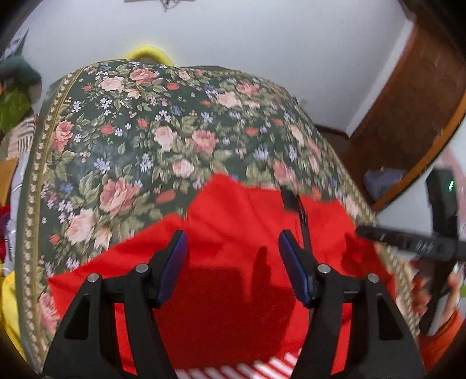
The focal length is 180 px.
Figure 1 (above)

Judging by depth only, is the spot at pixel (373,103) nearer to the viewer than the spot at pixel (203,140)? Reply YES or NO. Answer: NO
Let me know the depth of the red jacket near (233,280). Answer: 15.1 cm
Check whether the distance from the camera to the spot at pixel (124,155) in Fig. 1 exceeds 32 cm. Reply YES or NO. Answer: NO
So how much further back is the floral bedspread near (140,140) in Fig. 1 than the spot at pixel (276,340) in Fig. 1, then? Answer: 13.7 cm
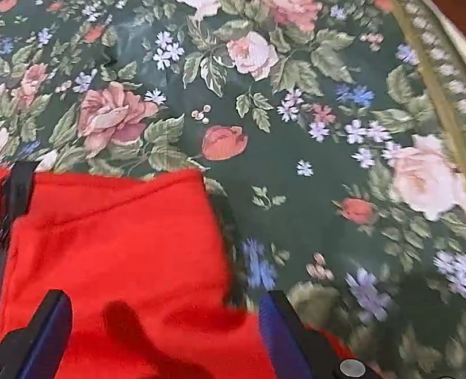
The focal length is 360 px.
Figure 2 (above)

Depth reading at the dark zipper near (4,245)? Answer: 15.2 cm
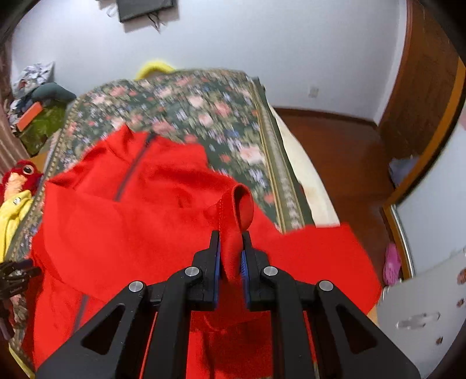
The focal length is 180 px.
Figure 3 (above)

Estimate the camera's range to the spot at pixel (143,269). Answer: 13.5 cm
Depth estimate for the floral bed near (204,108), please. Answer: 40.9 cm
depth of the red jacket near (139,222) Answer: 15.8 cm
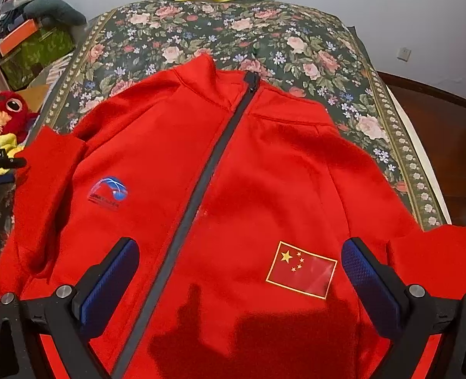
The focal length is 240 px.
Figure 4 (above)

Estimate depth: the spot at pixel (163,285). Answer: 18.3 cm
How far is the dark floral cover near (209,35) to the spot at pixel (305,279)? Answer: 50.9 cm
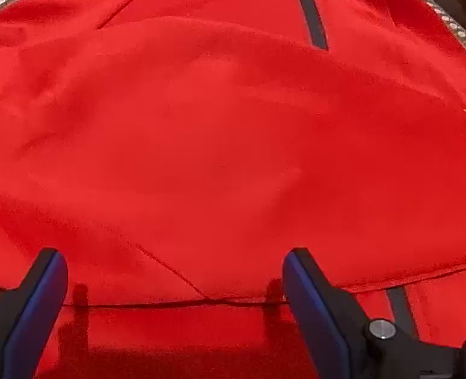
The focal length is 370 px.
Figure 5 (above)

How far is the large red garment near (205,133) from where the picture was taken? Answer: 18.7 cm
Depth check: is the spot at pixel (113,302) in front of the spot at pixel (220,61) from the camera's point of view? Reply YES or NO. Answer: YES
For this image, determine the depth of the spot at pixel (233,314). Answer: 15.3 cm
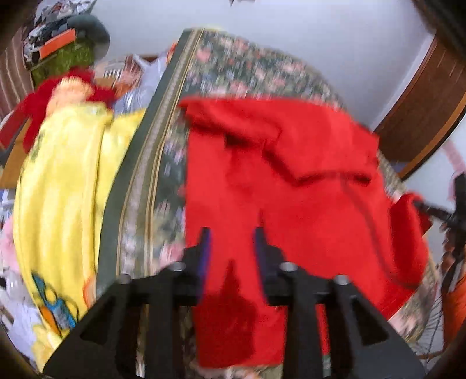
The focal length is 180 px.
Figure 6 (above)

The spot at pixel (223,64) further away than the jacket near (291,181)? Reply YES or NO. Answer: YES
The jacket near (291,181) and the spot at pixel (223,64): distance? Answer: 41.7 cm
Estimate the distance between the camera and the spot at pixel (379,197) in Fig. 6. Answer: 28.6 cm
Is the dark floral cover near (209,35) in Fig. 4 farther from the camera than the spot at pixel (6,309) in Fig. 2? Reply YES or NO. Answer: YES
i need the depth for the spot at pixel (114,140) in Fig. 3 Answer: 29.0 cm
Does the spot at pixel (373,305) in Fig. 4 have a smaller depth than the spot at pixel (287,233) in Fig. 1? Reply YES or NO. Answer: YES
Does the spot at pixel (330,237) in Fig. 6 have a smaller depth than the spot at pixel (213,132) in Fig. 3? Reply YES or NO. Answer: YES
